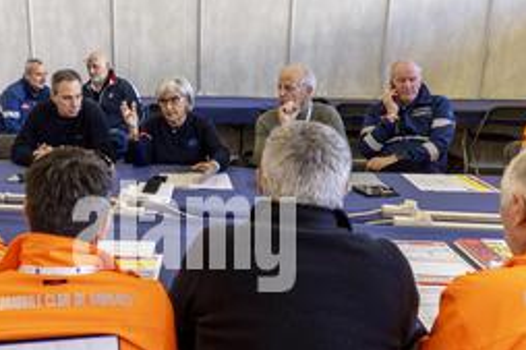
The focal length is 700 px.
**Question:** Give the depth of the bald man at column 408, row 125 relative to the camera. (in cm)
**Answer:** Close to 364.9 centimeters.

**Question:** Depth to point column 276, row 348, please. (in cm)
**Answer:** It's roughly 123.6 centimeters from the lens.

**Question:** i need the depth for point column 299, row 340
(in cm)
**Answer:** Depth: 123.0 centimeters.

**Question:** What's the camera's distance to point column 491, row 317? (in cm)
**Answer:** I'd say 122.7 centimeters.

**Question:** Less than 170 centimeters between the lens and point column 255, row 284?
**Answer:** yes

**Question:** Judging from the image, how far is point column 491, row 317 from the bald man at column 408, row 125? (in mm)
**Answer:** roughly 2628 millimeters

